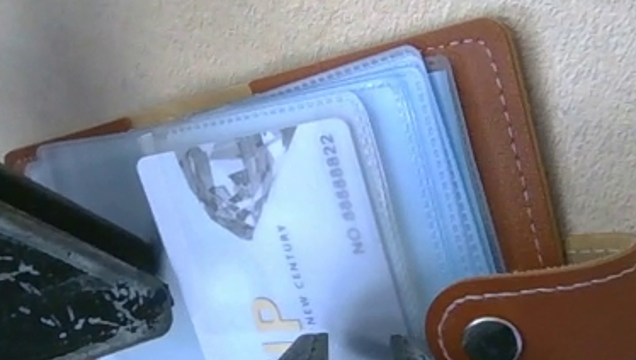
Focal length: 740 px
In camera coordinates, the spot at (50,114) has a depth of 212 millimetres.
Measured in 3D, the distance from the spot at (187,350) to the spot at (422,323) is 68 millimetres.
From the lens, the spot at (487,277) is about 127 millimetres away.
